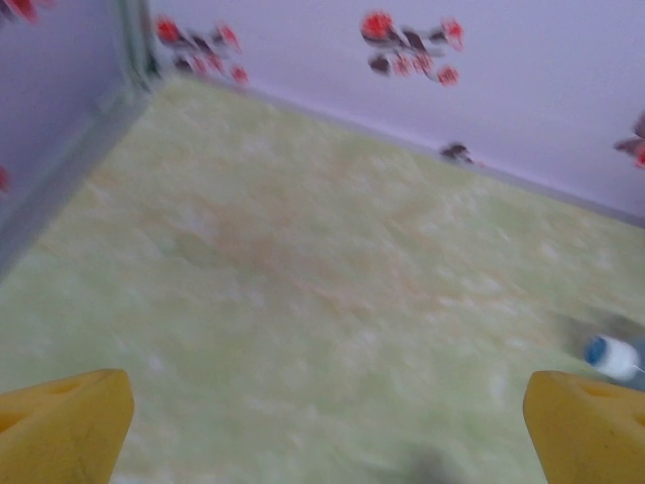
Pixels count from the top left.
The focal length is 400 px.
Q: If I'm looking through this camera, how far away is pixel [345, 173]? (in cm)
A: 42.1 cm
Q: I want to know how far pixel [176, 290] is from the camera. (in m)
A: 0.310 m
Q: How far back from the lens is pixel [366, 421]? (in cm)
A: 28.6 cm
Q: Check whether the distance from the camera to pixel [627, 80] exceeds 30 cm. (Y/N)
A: Y
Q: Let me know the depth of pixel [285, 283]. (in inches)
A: 13.1 in
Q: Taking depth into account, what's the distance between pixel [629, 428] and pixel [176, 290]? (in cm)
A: 29.6 cm
